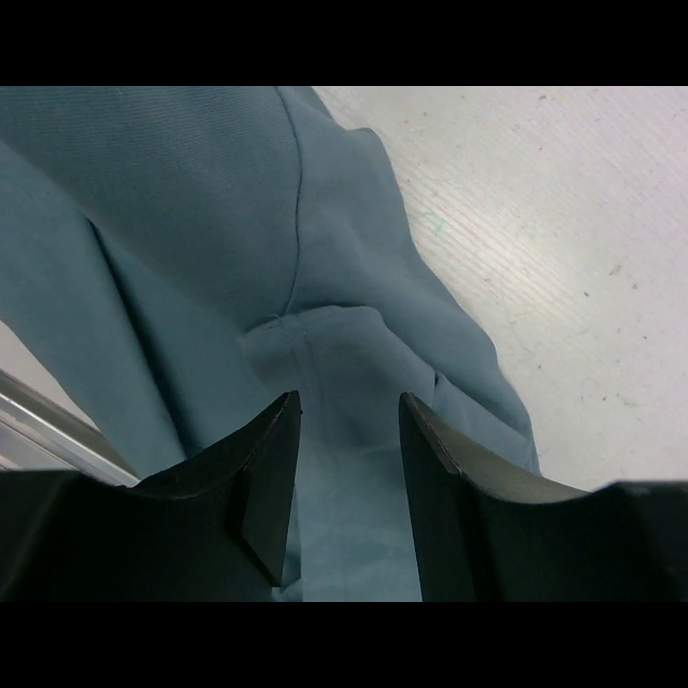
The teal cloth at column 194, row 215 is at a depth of 128 mm.
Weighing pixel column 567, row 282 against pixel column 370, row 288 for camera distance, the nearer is pixel column 370, row 288.
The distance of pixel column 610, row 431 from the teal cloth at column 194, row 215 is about 263 mm.
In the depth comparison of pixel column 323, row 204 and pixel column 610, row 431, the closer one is pixel column 323, row 204.
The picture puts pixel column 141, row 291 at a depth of 237 mm.
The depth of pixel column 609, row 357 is 248 mm.
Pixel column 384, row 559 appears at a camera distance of 229 mm.
